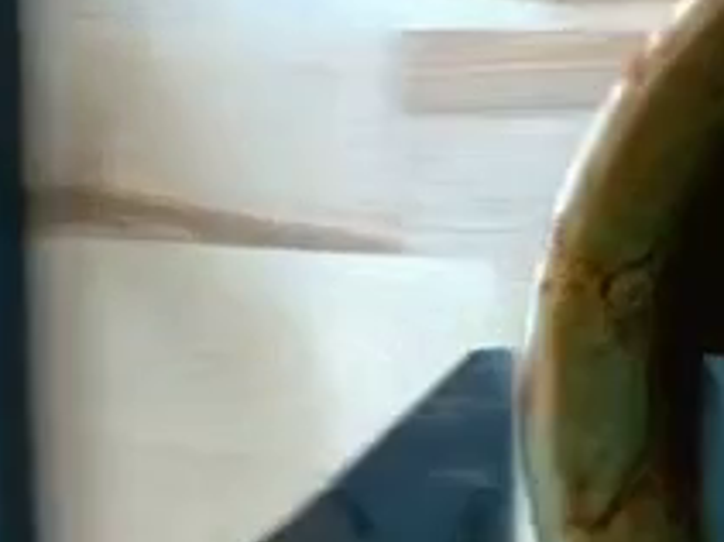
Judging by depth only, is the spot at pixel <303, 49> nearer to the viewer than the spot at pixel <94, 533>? Yes
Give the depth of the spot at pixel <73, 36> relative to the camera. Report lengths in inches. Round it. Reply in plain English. About 10 inches from the camera.
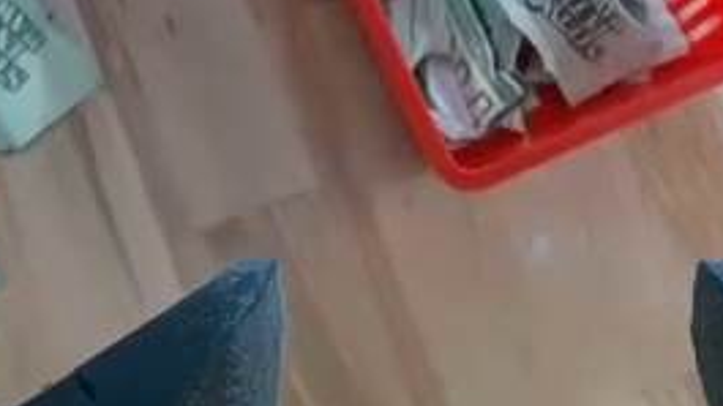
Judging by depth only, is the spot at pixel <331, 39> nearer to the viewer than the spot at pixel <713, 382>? No
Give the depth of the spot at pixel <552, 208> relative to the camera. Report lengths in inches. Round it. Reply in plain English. About 10 inches from the camera.
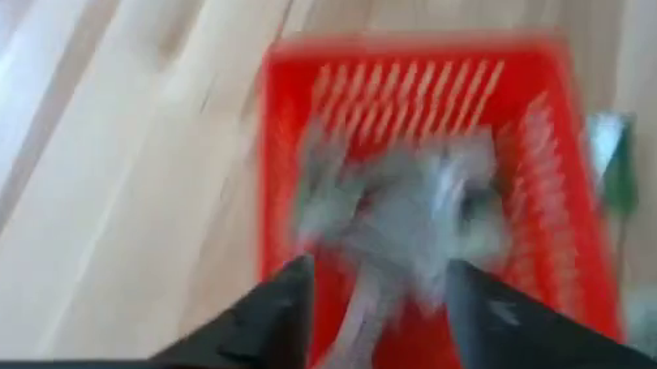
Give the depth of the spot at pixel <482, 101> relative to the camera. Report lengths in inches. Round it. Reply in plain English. About 7 inches from the camera.
